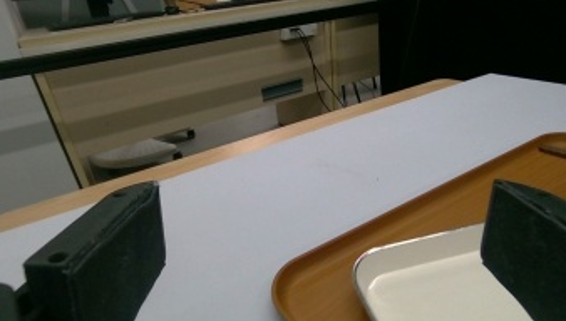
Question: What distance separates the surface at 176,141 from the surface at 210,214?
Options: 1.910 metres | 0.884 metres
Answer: 1.910 metres

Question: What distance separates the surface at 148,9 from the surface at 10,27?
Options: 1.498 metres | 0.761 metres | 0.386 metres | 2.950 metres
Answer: 0.761 metres

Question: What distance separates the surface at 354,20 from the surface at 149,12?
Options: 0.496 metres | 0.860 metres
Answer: 0.860 metres

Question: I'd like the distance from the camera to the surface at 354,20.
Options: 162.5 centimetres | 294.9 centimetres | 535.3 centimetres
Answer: 162.5 centimetres

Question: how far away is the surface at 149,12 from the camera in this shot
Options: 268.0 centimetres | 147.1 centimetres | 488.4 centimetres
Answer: 147.1 centimetres

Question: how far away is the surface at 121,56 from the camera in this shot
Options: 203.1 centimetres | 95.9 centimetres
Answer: 95.9 centimetres

